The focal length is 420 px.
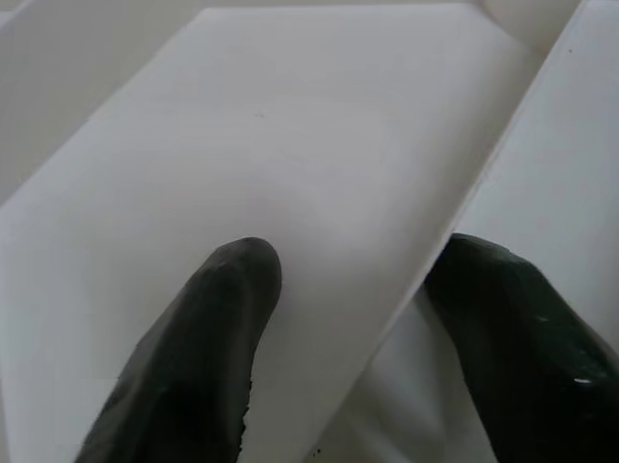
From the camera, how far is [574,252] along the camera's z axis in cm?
9.7

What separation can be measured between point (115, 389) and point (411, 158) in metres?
0.097

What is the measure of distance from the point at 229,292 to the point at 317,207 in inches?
2.21

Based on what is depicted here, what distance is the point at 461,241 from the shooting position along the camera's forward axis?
86mm

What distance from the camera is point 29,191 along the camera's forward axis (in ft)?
0.578

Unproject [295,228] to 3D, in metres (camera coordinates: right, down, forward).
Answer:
(-0.004, -0.001, 0.121)

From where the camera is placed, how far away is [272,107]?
0.506ft

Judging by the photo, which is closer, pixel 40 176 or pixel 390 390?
pixel 390 390

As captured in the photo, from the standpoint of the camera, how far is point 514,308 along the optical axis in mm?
65

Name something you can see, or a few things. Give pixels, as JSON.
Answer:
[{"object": "thin rim wall", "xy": [443, 247]}]

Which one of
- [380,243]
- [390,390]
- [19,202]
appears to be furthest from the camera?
[19,202]

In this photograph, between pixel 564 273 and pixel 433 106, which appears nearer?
pixel 564 273

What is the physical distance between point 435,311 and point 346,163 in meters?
0.056

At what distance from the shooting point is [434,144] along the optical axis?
123mm

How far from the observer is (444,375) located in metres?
0.089

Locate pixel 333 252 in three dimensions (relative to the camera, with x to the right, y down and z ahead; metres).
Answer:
(0.007, 0.006, 0.113)

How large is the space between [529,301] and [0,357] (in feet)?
0.493

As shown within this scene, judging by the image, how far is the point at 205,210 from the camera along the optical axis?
0.137 metres
